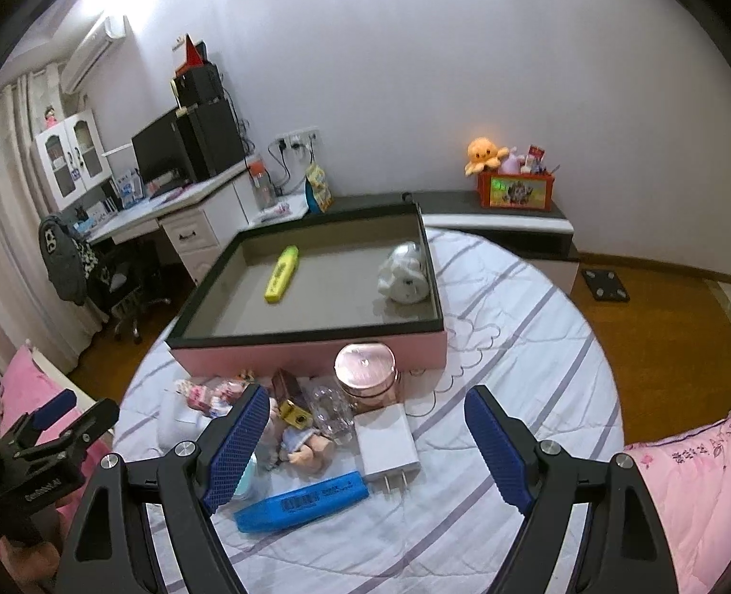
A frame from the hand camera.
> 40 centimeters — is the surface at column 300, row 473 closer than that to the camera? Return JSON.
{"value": true}
